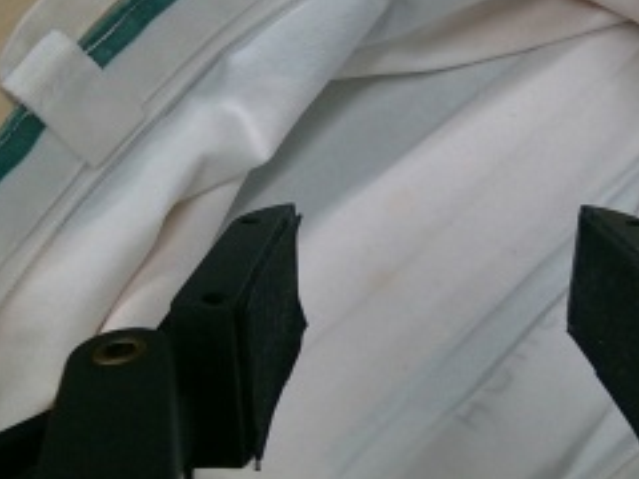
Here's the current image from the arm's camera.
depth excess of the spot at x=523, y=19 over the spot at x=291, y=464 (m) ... 0.050
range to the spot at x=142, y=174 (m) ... 0.190
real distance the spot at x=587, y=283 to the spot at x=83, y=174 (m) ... 0.152
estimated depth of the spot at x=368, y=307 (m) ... 0.201
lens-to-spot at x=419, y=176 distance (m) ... 0.219
